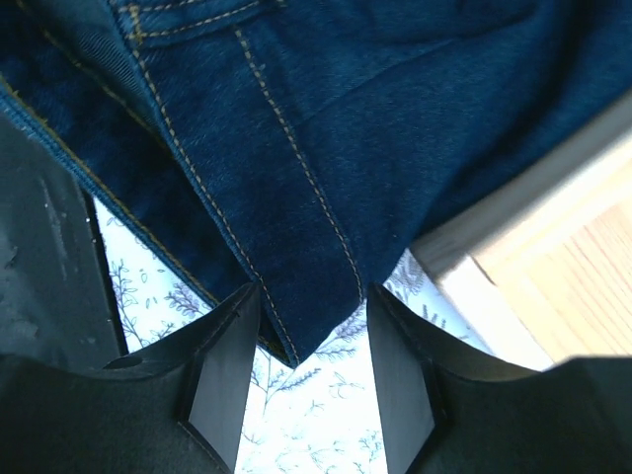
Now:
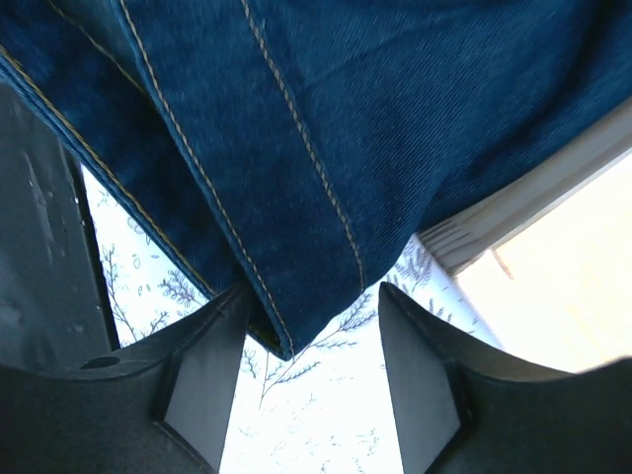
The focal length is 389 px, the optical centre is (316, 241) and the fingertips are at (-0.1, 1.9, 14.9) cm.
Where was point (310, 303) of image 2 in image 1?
[310, 312]
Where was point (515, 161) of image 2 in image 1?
[497, 172]
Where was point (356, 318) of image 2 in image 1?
[354, 325]
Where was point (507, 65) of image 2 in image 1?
[489, 88]
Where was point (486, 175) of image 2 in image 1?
[470, 187]
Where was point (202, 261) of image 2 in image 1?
[212, 281]
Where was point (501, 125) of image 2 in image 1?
[485, 142]
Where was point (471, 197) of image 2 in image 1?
[455, 209]
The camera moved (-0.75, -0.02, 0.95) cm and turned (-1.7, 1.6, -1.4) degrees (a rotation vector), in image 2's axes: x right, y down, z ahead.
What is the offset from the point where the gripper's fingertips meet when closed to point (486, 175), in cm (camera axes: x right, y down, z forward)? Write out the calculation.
Match in image 1: (470, 187)
Lens distortion: small
Without the rotation = (470, 187) rotated by (1.7, -1.6, 1.4) degrees = (460, 179)
Parallax in x = 460 - 486 = -26 px
Pixels from centre = 460 - 316 = 144 px
Depth = (focal length * move right - pixels from centre * move ahead) / parallax = (389 * (-0.75) - 144 * 0.95) / (-26) = (-291.75 - 136.8) / (-26) = -428.55 / (-26) = 16.5 cm
Right of the camera = (x - centre x) * depth / focal length = (486 - 316) * 16.5 / 389 = 7.2 cm
Down from the camera = (y - centre y) * depth / focal length = (175 - 241) * 16.5 / 389 = -2.8 cm
From the fingertips = (right, down, depth) - fingertips = (7.2, -2.8, 16.5) - (-0.1, 1.9, 14.9) = (7.3, -4.7, 1.6) cm
Would closing now pinch that exact spot? no
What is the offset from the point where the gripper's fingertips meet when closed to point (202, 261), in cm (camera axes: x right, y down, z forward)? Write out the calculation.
Match in image 1: (212, 281)
Lens distortion: small
Without the rotation = (212, 281) rotated by (1.7, -1.6, 1.4) degrees = (200, 267)
Parallax in y = 267 - 261 = 6 px, too small to triangulate
Depth: about 14.7 cm
Right of the camera = (x - centre x) * depth / focal length = (202 - 316) * 14.7 / 389 = -4.3 cm
Down from the camera = (y - centre y) * depth / focal length = (261 - 241) * 14.7 / 389 = 0.8 cm
From the fingertips = (right, down, depth) - fingertips = (-4.3, 0.8, 14.7) - (-0.1, 1.9, 14.9) = (-4.2, -1.1, -0.2) cm
Would closing now pinch that exact spot? maybe
